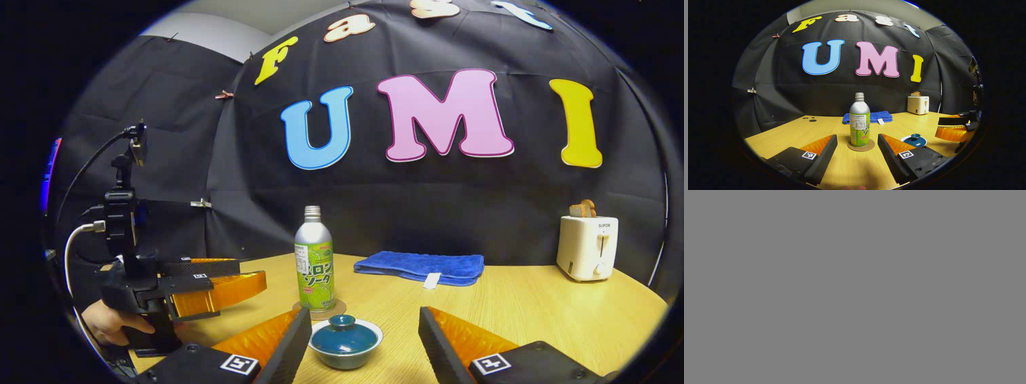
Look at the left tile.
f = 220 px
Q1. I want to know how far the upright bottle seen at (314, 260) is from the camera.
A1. Approximately 33.8 cm.

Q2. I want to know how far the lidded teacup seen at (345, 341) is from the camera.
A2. Approximately 16.6 cm.

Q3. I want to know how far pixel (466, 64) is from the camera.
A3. Approximately 48.7 cm.

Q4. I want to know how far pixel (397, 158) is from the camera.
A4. Approximately 67.1 cm.

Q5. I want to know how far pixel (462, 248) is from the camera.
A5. Approximately 57.1 cm.

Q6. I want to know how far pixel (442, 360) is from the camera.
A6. Approximately 6.4 cm.

